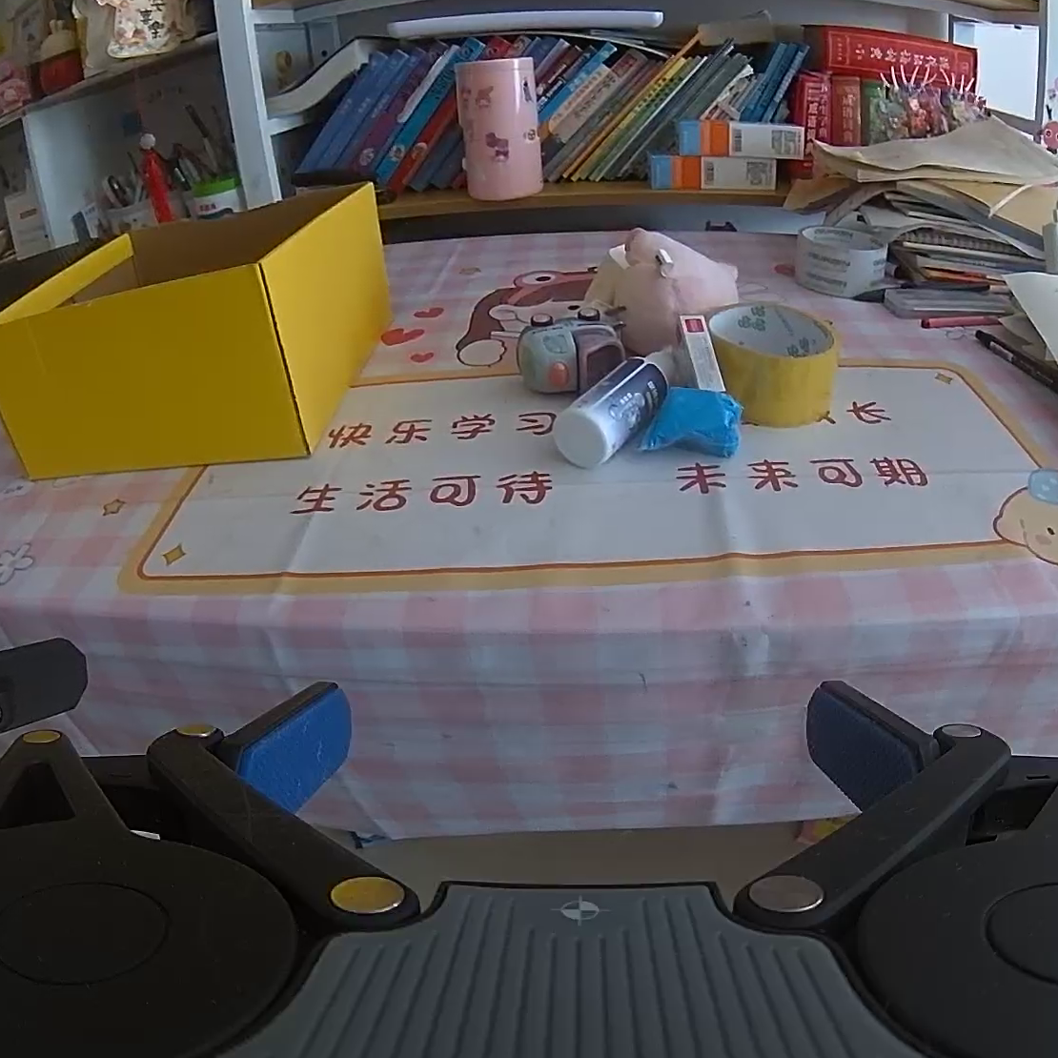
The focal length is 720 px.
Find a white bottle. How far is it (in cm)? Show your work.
Position in the image: (606, 415)
Endpoints: (597, 383), (639, 434)
Size in pixels = √((639 − 597)² + (434 − 383)²) = 66 px
Physical size ≈ 3.4 cm
Distance = focal length × physical size ÷ size in pixels = 720 × 3.4 ÷ 66 = 37.1 cm
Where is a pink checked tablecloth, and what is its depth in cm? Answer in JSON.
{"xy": [601, 648], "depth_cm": 27.9}
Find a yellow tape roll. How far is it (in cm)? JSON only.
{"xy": [778, 362], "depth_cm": 37.1}
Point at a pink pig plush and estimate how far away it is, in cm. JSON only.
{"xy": [668, 286], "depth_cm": 41.7}
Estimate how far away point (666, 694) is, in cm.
29.1
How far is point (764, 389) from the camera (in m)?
0.381
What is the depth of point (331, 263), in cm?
41.1
